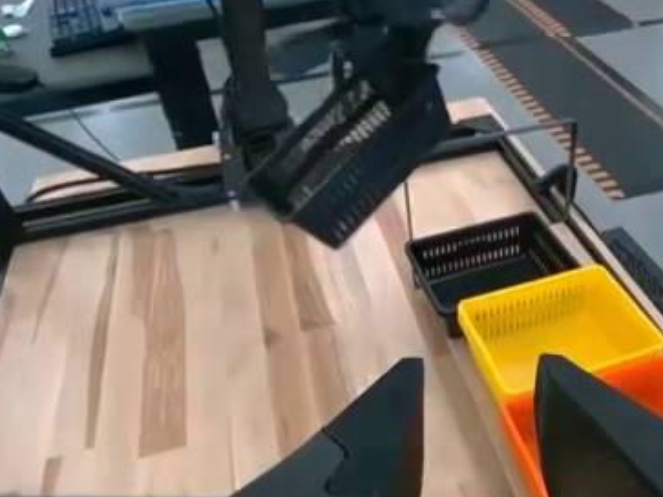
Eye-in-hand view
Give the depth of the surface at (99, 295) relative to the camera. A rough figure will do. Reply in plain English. It's about 80cm away.
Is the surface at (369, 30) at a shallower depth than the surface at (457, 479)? yes
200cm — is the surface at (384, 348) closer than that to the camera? yes
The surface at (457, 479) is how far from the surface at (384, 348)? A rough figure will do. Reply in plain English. About 18cm, straight-line.
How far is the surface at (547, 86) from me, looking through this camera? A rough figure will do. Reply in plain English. Close to 303cm.
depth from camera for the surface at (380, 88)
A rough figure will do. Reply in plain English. 46cm, roughly.
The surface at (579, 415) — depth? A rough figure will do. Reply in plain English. Somewhere near 8cm.
